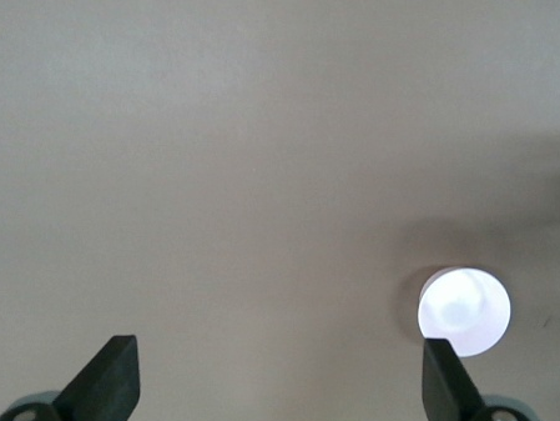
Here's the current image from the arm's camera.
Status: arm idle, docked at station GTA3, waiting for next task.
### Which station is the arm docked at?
The arm is docked at station GTA3.

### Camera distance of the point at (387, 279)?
0.645 m.

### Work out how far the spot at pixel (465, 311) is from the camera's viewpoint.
0.637 m.

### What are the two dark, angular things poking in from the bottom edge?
They are the fingers of the gripper.

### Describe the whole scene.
A plain greyish-beige surface fills most of the view, with soft shadows on the right. A bright white, round, cup-like object sits at the lower right, and two dark gripper fingers reach in from the bottom. The rest of the surface is mostly empty.

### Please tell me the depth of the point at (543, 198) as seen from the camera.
0.608 m or so.

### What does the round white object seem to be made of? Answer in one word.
Plastic

